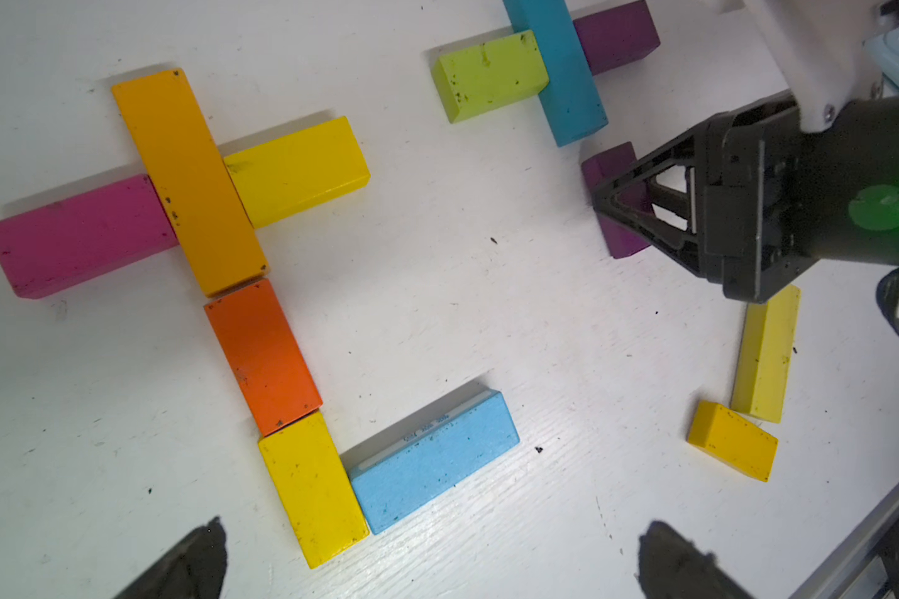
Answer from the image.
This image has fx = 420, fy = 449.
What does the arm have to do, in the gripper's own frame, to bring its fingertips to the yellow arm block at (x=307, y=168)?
left by 2.3 inches / up by 2.1 inches / forward by 5.6 inches
